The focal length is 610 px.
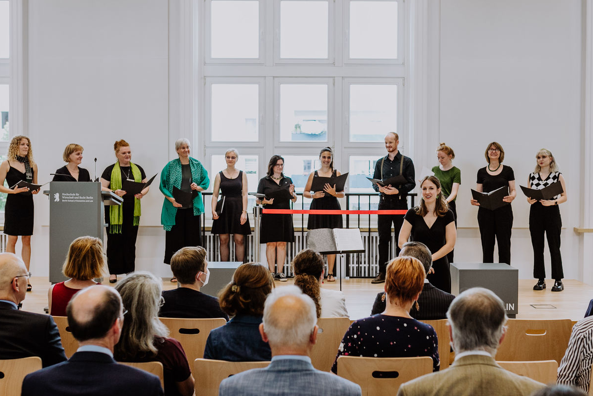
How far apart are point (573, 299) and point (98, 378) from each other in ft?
17.9

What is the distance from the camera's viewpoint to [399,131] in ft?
26.0

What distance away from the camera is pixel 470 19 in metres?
7.39

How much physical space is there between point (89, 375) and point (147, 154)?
6018mm

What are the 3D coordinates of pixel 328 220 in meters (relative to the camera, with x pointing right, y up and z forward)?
(0.36, -0.25, 6.80)

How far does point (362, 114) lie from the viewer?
7.97 meters

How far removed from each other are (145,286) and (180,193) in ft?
14.5

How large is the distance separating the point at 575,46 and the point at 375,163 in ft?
9.06

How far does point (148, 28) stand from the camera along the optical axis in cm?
747

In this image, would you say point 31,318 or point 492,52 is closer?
point 31,318

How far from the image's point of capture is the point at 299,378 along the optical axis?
5.33 ft

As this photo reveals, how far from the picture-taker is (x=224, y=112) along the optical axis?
800cm

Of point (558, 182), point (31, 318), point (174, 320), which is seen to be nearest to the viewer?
point (31, 318)

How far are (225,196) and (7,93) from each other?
3.32 meters

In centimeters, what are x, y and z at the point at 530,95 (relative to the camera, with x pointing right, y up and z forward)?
(280, 123, 734)

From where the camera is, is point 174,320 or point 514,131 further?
point 514,131

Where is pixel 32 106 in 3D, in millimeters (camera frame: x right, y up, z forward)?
(-3213, 1105, 7517)

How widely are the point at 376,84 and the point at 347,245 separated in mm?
3474

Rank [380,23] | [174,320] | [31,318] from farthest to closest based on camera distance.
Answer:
[380,23] > [174,320] > [31,318]

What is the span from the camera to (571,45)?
733cm

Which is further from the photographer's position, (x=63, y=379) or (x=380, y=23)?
(x=380, y=23)

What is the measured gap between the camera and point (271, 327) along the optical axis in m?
1.72

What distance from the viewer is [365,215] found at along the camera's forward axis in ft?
24.9
